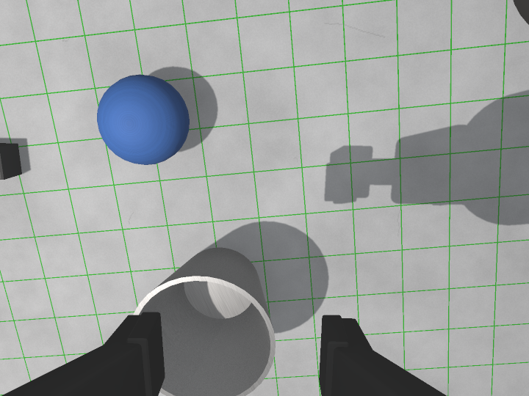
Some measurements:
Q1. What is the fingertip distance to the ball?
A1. About 14.8 cm.

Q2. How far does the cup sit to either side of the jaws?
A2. Left: 3.4 cm.

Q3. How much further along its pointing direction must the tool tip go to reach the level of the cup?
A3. About 15.3 cm.

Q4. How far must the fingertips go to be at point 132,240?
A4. About 19.7 cm.

